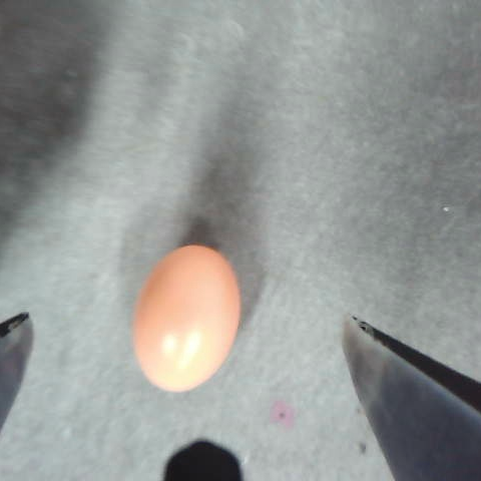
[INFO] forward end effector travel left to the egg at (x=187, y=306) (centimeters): 3.7
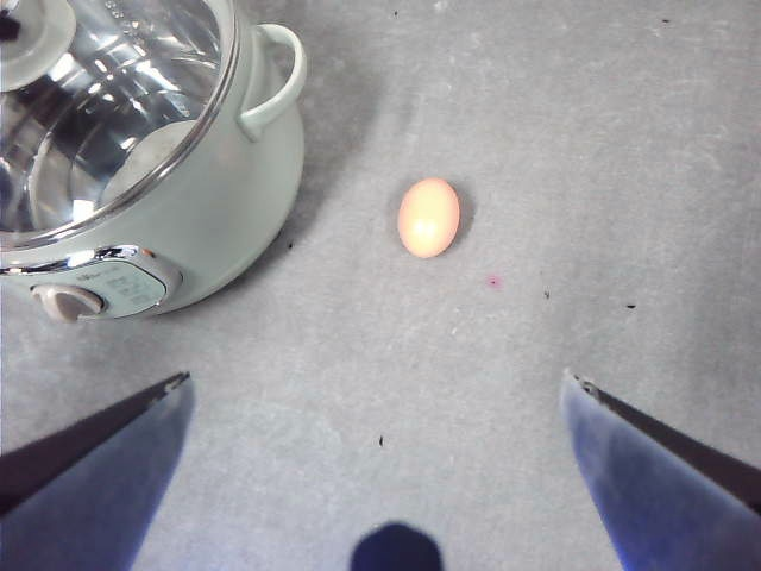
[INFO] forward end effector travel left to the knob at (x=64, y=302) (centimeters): 18.5
